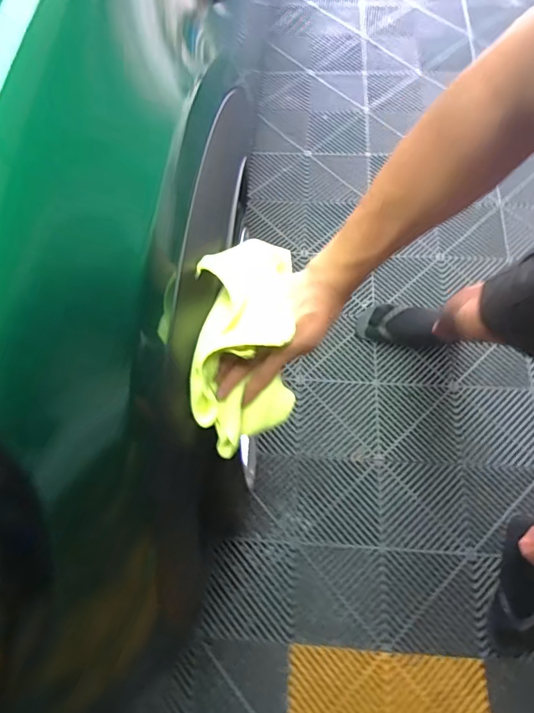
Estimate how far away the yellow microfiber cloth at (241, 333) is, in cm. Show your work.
Edge pixels: (234, 246), (234, 455)
Real size: about 23.2 cm
Size in the image = 455 - 246 = 209 px
Focal length: about 440 px
Depth = focal length * real size / size in the image = 440 * 23.2 / 209 = 48.8 cm
